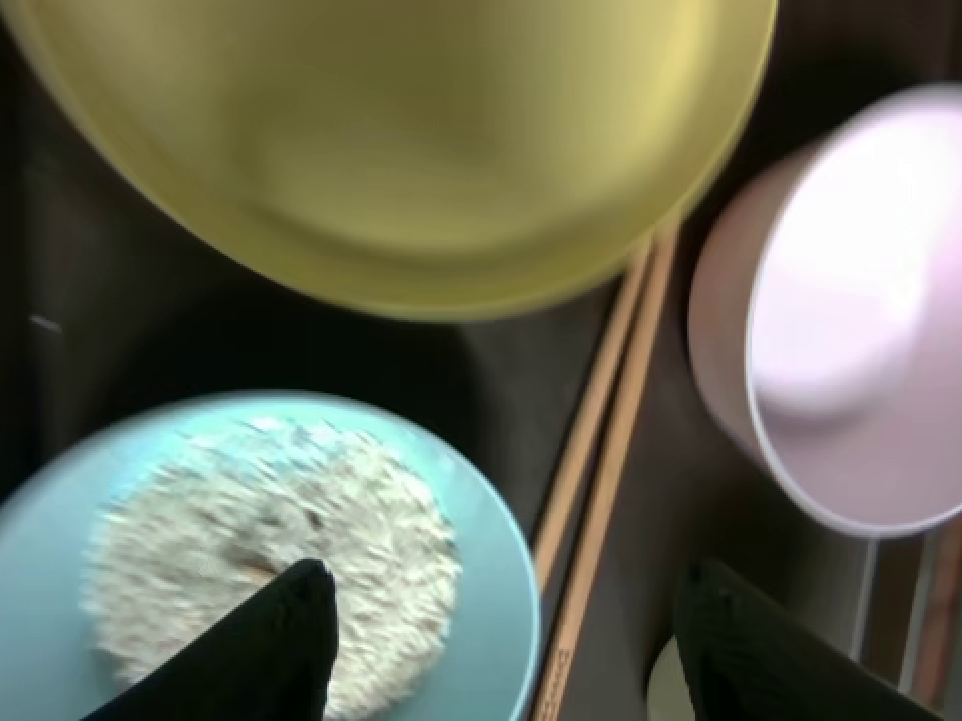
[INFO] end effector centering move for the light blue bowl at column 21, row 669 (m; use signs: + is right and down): [-0.10, 0.05]
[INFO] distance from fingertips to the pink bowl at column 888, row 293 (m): 0.19
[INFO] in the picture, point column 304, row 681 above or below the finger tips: below
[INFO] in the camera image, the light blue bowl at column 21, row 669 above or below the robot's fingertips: below
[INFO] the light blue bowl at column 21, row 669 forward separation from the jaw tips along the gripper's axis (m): 0.02
